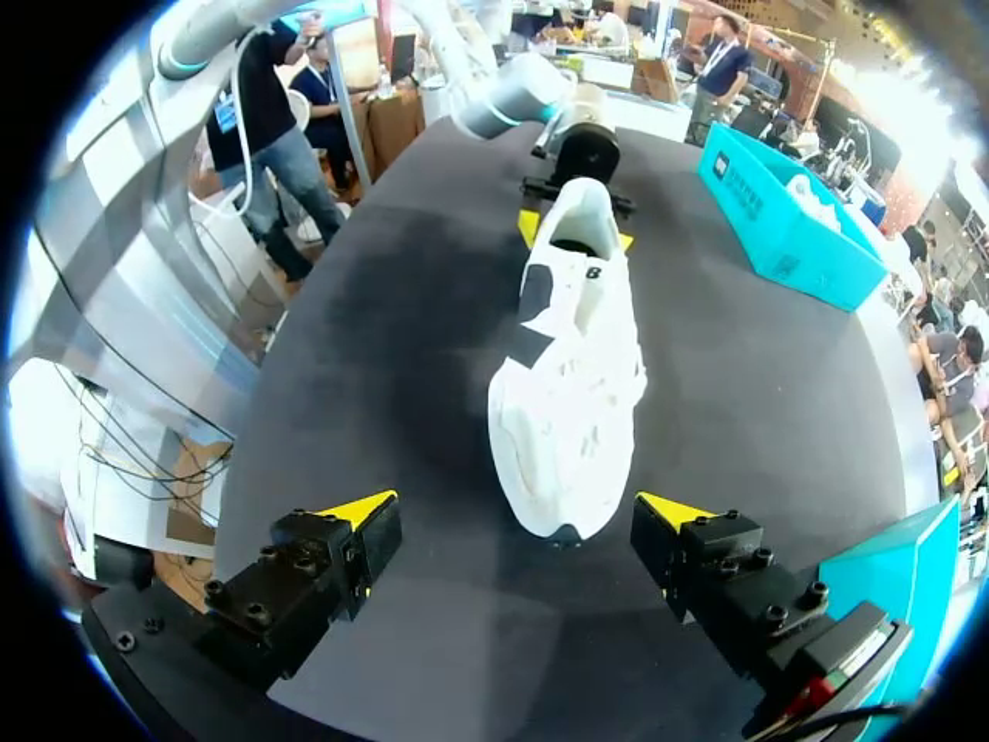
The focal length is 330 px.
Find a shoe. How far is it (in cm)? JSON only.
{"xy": [564, 393], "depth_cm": 20.0}
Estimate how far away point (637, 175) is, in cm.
49.8
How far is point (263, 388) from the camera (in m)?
0.28
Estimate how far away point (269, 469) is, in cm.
24.2
